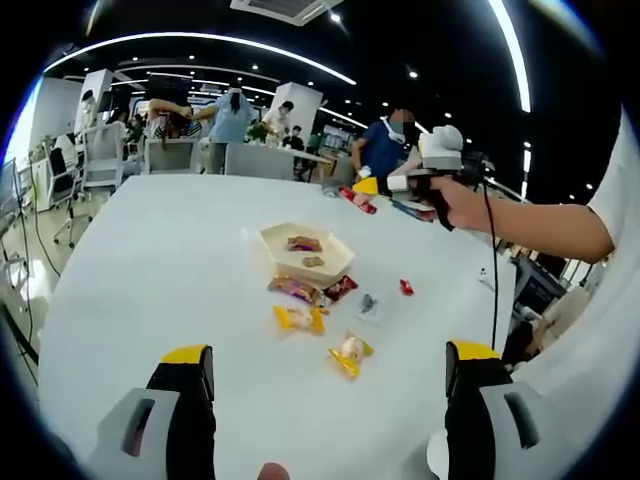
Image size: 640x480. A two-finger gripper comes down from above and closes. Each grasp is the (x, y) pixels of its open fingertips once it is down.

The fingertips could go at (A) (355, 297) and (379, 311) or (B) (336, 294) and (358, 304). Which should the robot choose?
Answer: A

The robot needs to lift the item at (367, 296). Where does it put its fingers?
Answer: [[356, 299], [377, 311]]

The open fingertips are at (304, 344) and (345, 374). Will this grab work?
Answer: No

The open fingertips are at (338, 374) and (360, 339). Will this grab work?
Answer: Yes

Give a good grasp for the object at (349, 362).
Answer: [[329, 367], [365, 340]]

